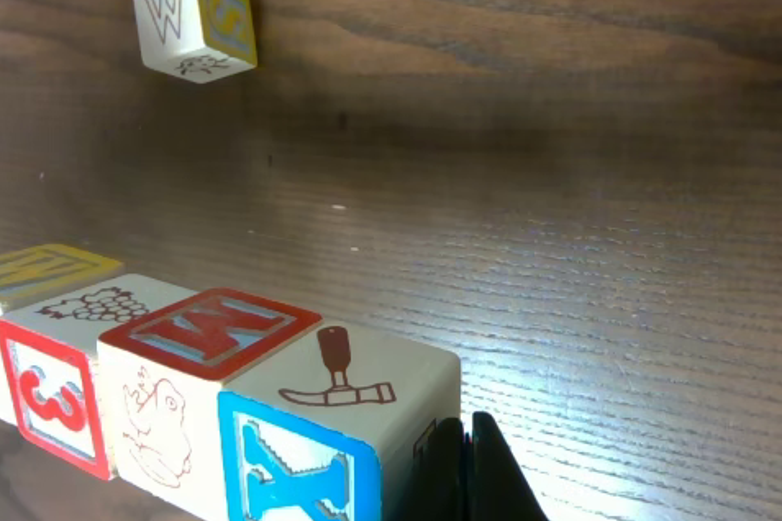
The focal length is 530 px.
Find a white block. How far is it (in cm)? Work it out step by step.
Pixel: (190, 10)
Edge pixels: (138, 35), (250, 18)
Size in pixels = sqrt((250 - 138)^2 + (35 - 18)^2) = 113 px
Physical size: about 4.1 cm
Distance from the camera = focal length * physical size / size in pixels = 530 * 4.1 / 113 = 19.2 cm
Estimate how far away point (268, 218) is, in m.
0.222
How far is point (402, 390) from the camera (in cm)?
8.6
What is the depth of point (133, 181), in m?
0.245
